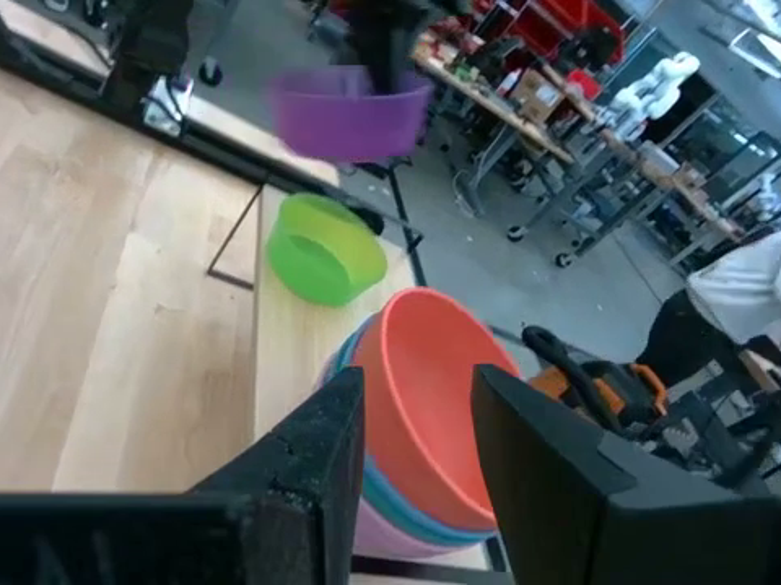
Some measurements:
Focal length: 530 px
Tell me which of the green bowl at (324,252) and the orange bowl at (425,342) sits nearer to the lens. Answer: the orange bowl
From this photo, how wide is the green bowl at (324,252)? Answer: about 107 millimetres
